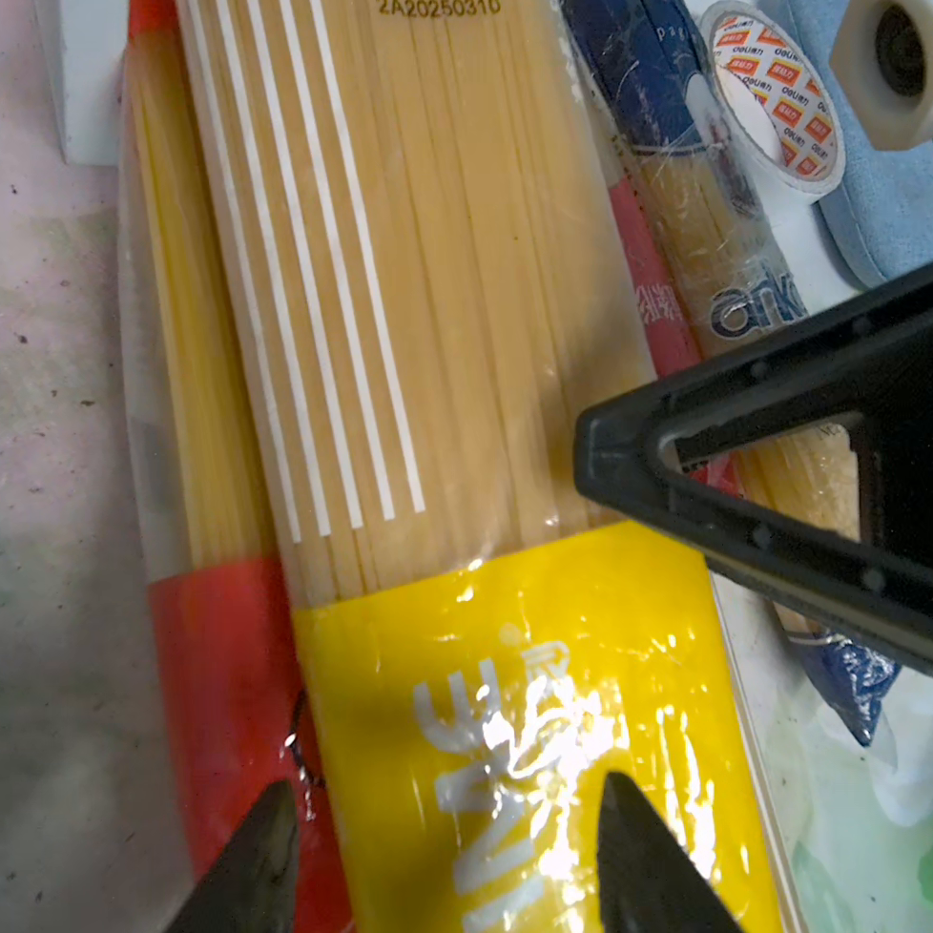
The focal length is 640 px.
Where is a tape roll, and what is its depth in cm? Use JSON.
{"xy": [764, 75], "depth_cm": 30.5}
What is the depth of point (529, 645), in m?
0.11
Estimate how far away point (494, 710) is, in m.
0.11
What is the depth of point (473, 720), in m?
0.11
